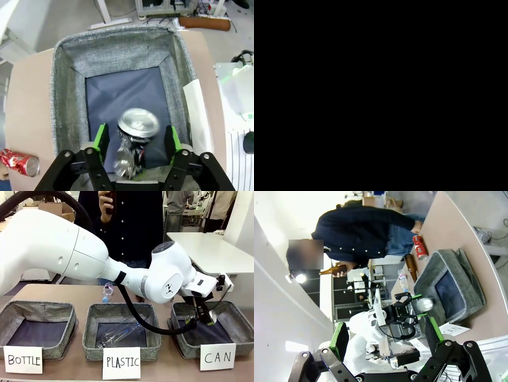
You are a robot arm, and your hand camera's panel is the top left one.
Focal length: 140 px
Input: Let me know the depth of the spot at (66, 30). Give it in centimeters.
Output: About 122.2 cm.
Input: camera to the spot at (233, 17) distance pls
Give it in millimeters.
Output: That's 1040 mm.
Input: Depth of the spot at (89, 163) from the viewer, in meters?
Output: It's about 0.089 m away.
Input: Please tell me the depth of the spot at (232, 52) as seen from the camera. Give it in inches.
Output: The camera is 36.7 in from the spot at (232, 52).
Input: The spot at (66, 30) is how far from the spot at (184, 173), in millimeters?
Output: Approximately 1539 mm.
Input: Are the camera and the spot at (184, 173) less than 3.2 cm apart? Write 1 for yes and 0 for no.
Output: 0
